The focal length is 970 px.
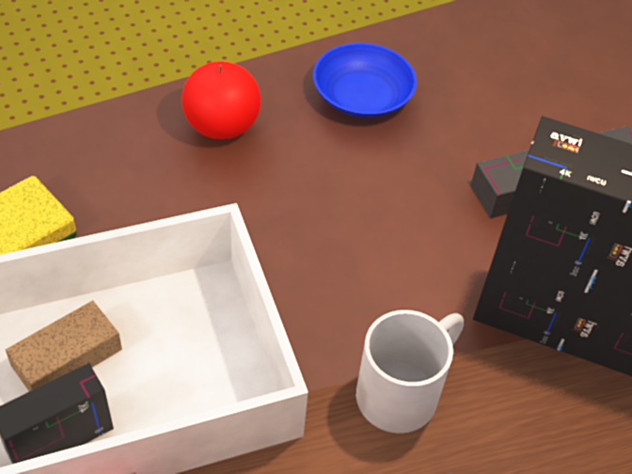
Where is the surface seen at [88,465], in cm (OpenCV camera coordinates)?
(-16.9, 17.0, 73.1)

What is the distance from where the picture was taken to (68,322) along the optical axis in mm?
837

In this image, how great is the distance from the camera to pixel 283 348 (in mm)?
782

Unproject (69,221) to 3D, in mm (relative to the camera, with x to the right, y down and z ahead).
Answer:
(-230, -14, 913)

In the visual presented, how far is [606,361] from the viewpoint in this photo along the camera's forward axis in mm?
870

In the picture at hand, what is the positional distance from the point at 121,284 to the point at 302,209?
194 mm

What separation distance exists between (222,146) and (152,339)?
9.68 inches

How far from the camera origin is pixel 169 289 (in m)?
0.899

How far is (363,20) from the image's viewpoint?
86.25 inches

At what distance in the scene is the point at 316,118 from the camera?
1052mm

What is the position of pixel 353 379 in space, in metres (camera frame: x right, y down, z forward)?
(0.033, 0.125, 0.855)

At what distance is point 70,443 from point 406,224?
0.384 m

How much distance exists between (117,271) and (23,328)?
0.309 ft

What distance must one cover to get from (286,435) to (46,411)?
7.59 inches

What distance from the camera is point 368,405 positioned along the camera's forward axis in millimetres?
815

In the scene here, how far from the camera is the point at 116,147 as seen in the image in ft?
3.310

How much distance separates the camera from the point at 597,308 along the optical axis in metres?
0.821
